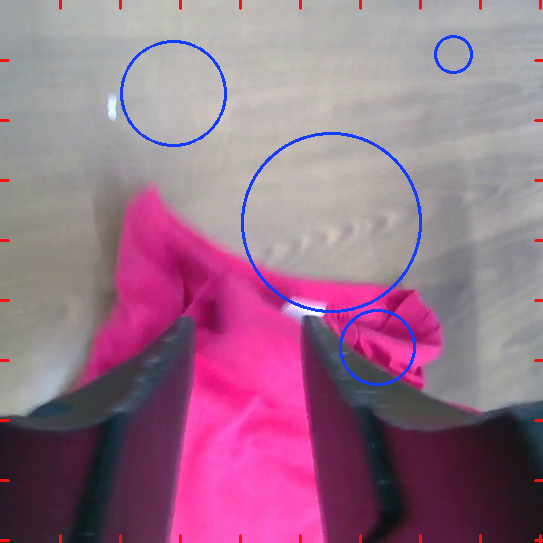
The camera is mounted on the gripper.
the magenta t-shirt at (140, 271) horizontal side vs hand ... Left
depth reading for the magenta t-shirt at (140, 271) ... 21.0 centimetres
